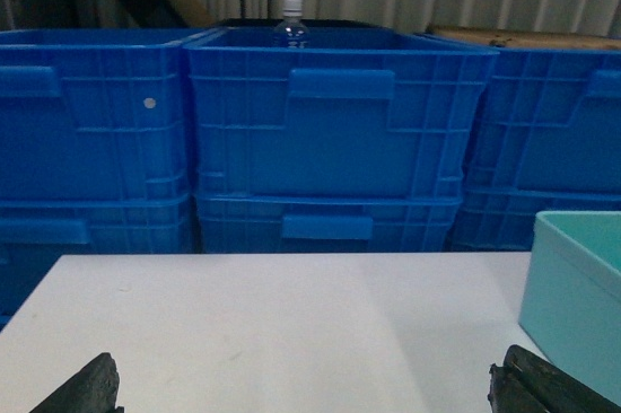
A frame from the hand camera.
Still short of the blue box near (576, 291) after the jaws advance 0.4m straight ahead? True or false?
False.

State the lateral offset of the blue box near (576, 291) with respect to the gripper tips. [meters]
Close to 0.212m to the right.

